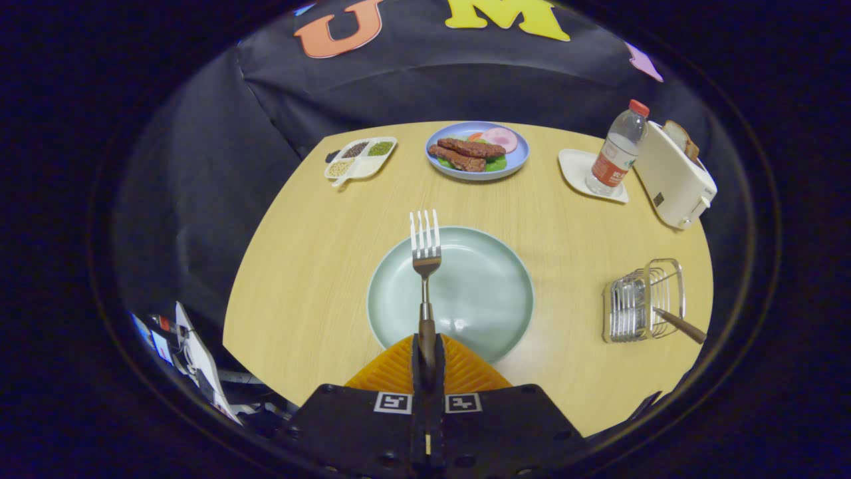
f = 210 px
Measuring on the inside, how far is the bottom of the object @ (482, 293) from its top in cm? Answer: 1.9
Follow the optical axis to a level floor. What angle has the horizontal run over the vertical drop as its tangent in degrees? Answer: 29
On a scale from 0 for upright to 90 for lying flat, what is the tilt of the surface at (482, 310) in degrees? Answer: 87
